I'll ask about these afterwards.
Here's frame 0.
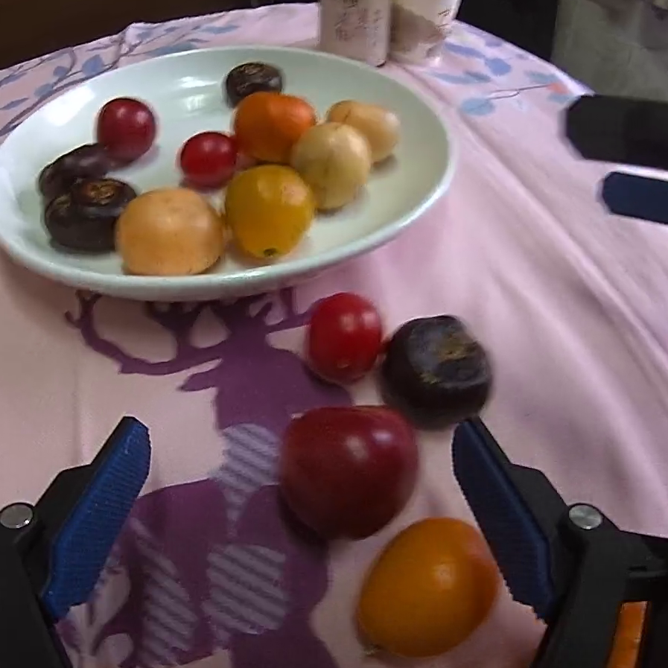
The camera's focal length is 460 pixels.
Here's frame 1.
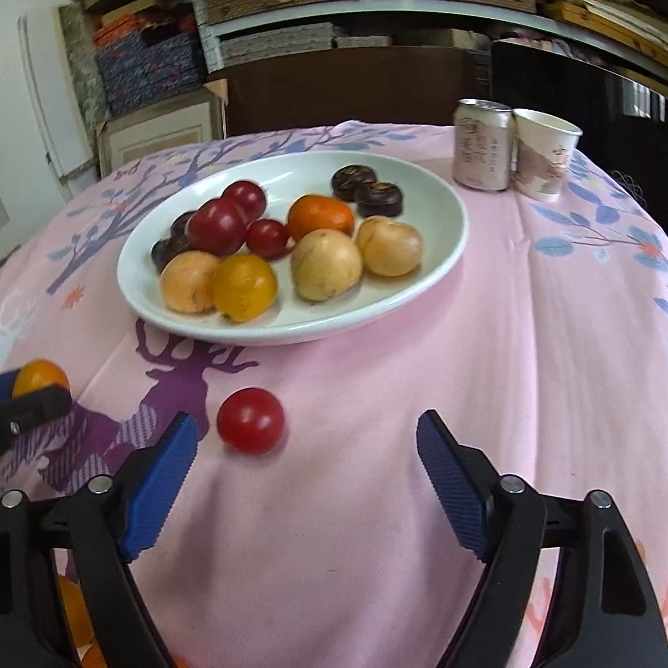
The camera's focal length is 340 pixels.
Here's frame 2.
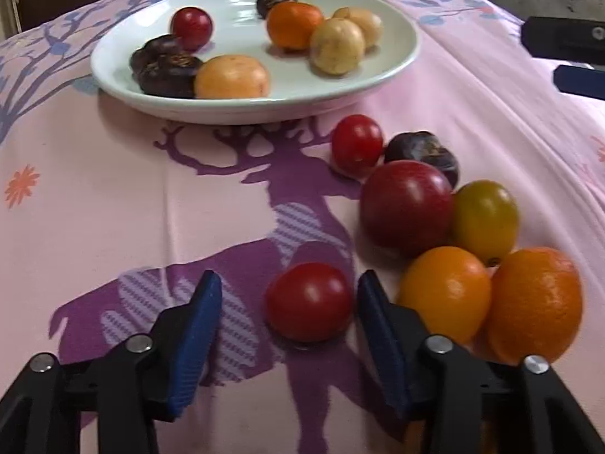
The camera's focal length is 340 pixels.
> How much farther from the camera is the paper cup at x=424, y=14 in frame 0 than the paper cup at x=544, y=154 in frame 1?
10.5 cm
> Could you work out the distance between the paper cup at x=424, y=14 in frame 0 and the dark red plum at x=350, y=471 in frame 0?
39.3 cm
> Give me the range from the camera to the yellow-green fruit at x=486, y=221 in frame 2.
11.9 cm
